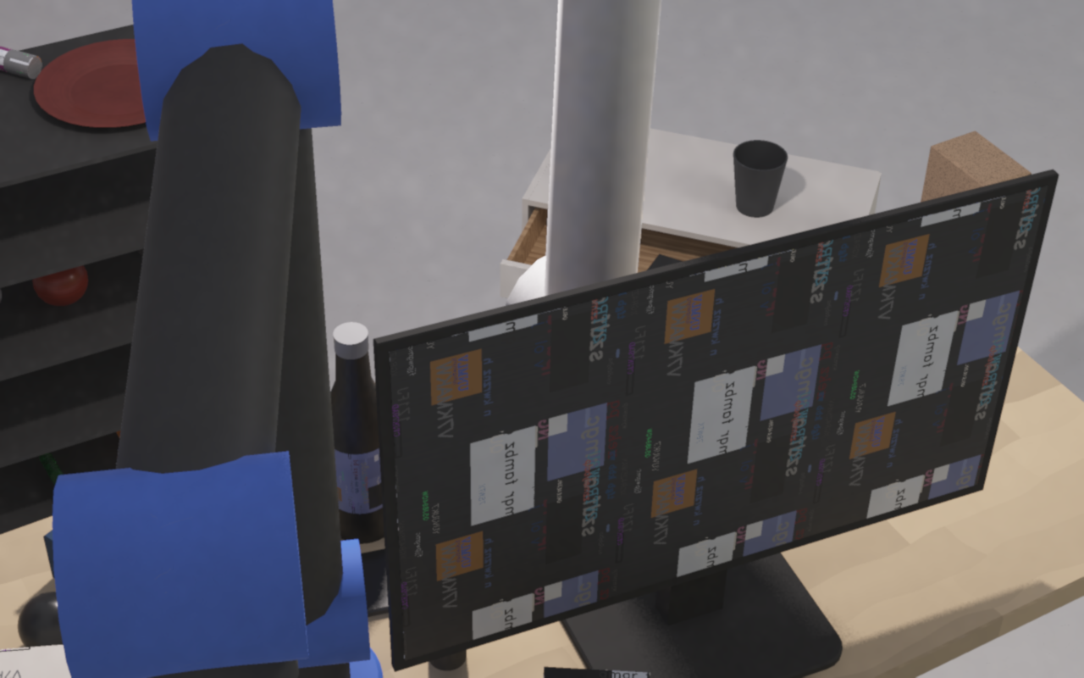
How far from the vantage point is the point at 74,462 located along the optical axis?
9.439ft

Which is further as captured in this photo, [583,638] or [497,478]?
[583,638]

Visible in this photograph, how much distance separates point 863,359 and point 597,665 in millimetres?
355

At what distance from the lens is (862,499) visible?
5.248ft

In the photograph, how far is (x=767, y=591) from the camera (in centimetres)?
165.0

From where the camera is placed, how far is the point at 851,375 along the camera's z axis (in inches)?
58.64

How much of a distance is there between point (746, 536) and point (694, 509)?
7.6 cm

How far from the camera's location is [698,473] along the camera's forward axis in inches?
58.60

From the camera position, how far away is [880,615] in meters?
1.644

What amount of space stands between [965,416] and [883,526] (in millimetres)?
187

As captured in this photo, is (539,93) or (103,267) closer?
(103,267)

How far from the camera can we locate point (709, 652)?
1.594m

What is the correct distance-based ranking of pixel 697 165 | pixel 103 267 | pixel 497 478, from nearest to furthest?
pixel 497 478 < pixel 103 267 < pixel 697 165

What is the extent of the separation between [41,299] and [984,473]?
5.091 ft

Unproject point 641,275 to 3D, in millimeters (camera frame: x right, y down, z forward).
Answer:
(73, -46, 1330)

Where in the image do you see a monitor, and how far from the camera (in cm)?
[698,436], 146.1 cm

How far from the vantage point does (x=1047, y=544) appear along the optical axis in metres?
1.715

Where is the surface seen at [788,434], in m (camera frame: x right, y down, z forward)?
(0.204, 0.079, 1.504)
